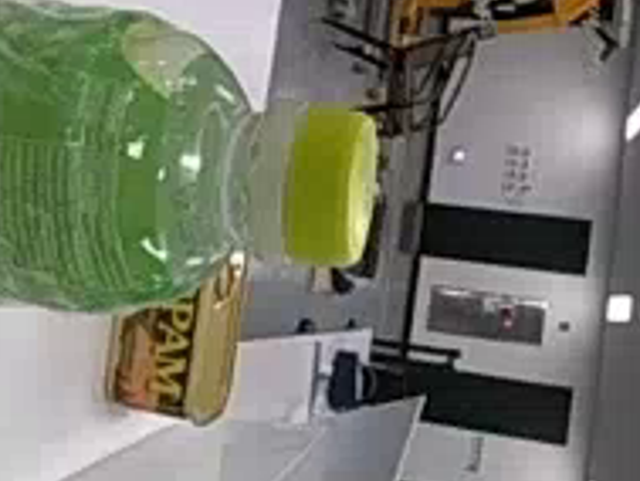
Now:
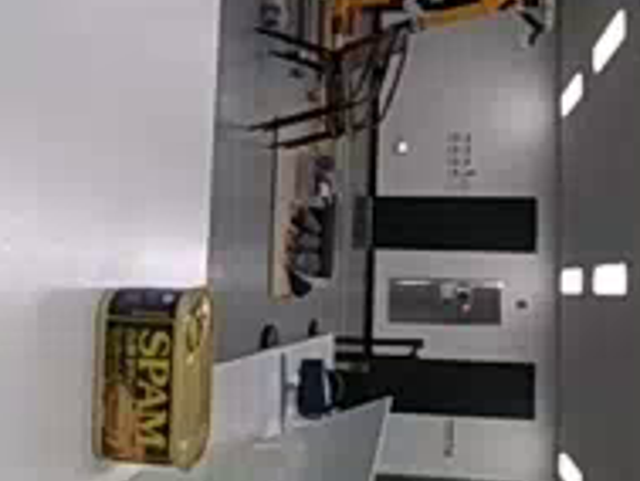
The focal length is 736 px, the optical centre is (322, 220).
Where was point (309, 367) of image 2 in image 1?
[344, 359]
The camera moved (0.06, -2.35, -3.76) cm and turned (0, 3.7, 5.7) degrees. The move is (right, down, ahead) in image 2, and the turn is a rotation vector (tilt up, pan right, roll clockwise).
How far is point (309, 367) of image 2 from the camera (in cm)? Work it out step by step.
In image 1: (344, 359)
Lens distortion: small
With the camera's turn undone = (344, 359) rotated by (0, -3.7, -5.7) degrees = (310, 358)
Shift in y = 358 - 367 = -9 px, too small to triangulate
Depth by eye ≈ 161.0 cm
